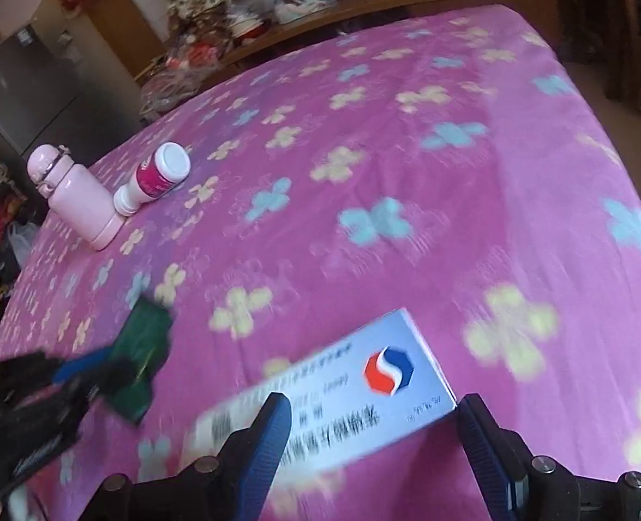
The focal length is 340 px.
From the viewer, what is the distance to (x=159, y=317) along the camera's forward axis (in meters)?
0.215

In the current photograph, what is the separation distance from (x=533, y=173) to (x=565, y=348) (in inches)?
4.22

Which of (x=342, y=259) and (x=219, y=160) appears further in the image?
(x=219, y=160)

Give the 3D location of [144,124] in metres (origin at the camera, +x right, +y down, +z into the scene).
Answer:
(-1.213, -0.952, 1.923)

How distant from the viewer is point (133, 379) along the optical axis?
18.5cm

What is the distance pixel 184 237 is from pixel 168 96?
1365 mm

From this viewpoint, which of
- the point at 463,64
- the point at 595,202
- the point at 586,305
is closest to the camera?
the point at 586,305

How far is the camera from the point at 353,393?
127mm

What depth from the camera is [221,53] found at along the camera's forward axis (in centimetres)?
117.9

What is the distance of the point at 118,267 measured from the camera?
0.320 m

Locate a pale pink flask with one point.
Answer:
[76, 192]

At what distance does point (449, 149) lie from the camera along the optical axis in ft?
0.654

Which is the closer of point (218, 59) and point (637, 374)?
point (637, 374)

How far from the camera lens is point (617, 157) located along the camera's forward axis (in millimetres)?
145

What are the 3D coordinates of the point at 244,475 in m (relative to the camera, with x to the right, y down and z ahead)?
(-0.021, 0.052, 0.070)

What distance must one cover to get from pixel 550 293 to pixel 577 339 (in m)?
0.024

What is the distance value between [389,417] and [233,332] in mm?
105

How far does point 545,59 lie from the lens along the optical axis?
23.7cm

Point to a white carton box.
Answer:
(343, 405)
